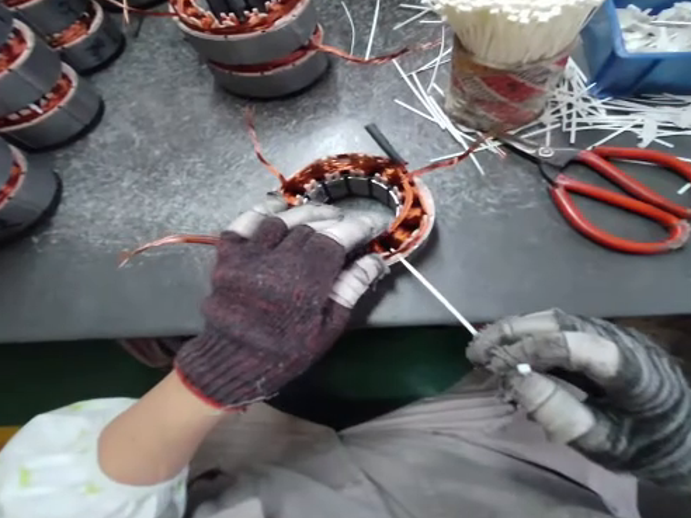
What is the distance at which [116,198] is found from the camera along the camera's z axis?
15.52 inches

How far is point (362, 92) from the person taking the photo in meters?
0.401

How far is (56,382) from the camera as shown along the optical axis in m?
1.358

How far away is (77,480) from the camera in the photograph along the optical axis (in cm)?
26.5

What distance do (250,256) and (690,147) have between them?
38.0 centimetres

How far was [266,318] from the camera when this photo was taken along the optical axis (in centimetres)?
24.4

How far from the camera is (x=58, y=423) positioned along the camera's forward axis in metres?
0.308

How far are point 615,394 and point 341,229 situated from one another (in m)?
0.164

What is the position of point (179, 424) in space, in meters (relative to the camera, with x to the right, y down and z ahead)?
(-0.089, 0.114, 0.259)

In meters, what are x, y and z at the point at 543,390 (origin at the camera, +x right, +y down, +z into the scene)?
(0.093, 0.080, 0.229)

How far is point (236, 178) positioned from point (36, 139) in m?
0.197

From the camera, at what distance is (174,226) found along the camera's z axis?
14.90 inches

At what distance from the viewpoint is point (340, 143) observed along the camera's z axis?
39.0cm

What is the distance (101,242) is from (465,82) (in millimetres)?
348

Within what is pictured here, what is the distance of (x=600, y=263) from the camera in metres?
0.340

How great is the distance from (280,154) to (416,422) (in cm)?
36.5

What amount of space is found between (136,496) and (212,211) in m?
0.247

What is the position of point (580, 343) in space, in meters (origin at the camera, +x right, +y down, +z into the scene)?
(0.108, 0.050, 0.219)
